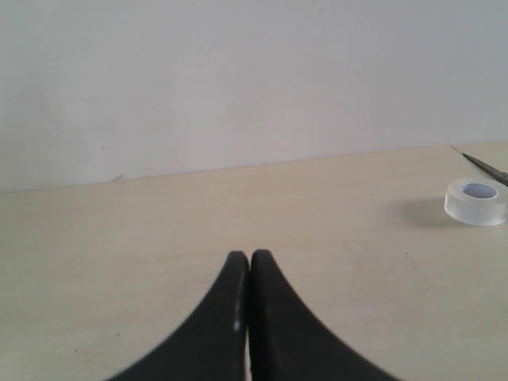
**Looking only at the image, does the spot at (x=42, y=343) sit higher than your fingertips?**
no

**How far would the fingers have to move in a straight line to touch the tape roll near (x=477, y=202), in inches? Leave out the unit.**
16.7

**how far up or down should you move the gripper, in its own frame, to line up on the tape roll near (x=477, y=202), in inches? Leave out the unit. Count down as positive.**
4.7

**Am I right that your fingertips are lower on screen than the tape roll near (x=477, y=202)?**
yes

